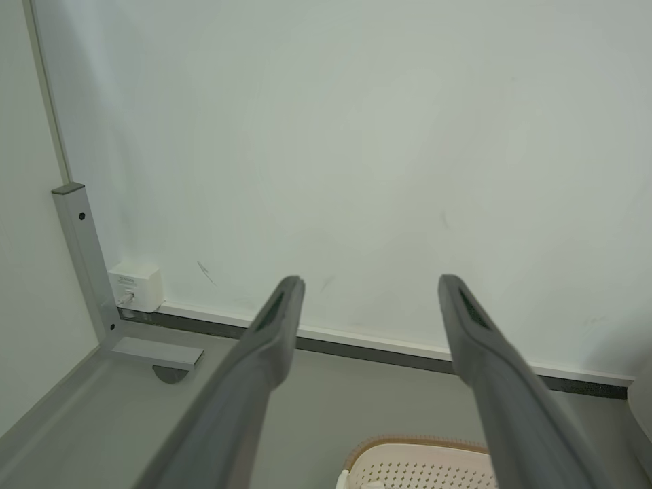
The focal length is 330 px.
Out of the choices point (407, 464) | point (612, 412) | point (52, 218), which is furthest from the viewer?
point (612, 412)

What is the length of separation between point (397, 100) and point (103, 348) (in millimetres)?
691

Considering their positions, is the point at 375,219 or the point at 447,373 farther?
the point at 447,373

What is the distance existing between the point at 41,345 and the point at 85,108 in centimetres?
41.1

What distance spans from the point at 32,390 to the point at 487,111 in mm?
825

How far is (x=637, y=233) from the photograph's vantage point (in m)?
0.53

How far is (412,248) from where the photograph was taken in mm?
625

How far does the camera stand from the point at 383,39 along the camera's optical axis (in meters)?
0.49

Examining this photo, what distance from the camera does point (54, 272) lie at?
54.0cm

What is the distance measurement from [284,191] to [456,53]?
0.36 m

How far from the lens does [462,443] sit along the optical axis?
1.417ft

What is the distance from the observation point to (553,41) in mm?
448

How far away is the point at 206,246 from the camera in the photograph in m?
0.71

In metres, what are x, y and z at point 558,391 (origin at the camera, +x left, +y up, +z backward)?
(-0.541, -0.343, -0.693)

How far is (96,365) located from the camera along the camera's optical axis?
2.281 ft

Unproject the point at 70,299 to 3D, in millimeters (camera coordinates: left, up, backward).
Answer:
(420, -91, -576)

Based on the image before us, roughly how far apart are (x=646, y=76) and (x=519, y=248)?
1.056 ft

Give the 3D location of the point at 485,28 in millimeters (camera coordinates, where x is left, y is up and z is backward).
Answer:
(-231, 315, -460)

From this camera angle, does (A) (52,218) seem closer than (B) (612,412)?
Yes

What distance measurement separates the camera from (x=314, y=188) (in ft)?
2.00

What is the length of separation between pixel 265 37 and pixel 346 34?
12.5 cm

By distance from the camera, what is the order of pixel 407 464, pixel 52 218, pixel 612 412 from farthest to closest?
pixel 612 412 > pixel 52 218 > pixel 407 464

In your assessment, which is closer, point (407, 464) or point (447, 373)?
point (407, 464)
